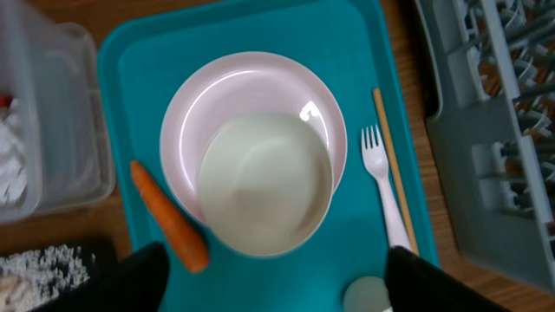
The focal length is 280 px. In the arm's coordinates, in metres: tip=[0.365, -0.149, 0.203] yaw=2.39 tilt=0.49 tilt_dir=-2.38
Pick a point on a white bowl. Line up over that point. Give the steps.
White bowl: at (266, 176)
Where the gripper would land: (271, 198)
Gap right in the picture ≈ -0.006 m
Gap up in the picture ≈ 0.021 m
Picture right, in the arm's axes = (cos(yaw), sin(yaw)) = (cos(2.39), sin(2.39)) = (-0.731, 0.683)
Picture up, in the arm's axes = (-sin(yaw), cos(yaw)) = (-0.683, -0.731)
Move = gap right · picture right + gap up · picture up = -0.006 · (-0.731, 0.683) + 0.021 · (-0.683, -0.731) = (-0.010, -0.019) m
Goal = tip + move = (0.365, -0.149) + (-0.010, -0.019) = (0.355, -0.168) m
Distance to move = √((-0.010)² + (-0.019)²) = 0.021 m
Already lined up (within 0.02 m)? 0.021 ≥ 0.02, so no
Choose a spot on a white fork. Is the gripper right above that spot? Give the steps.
White fork: at (375, 156)
Where the gripper would land: (271, 198)
Gap right in the picture ≈ 0.109 m
Gap up in the picture ≈ 0.042 m
Picture right, in the arm's axes = (cos(yaw), sin(yaw)) = (cos(2.39), sin(2.39)) = (-0.731, 0.683)
Picture up, in the arm's axes = (-sin(yaw), cos(yaw)) = (-0.683, -0.731)
Move = gap right · picture right + gap up · picture up = 0.109 · (-0.731, 0.683) + 0.042 · (-0.683, -0.731) = (-0.108, 0.044) m
Goal = tip + move = (0.365, -0.149) + (-0.108, 0.044) = (0.257, -0.105) m
Distance to move = √((-0.108)² + 0.044²) = 0.117 m
Lined up (within 0.02 m)? 0.117 ≥ 0.02, so no
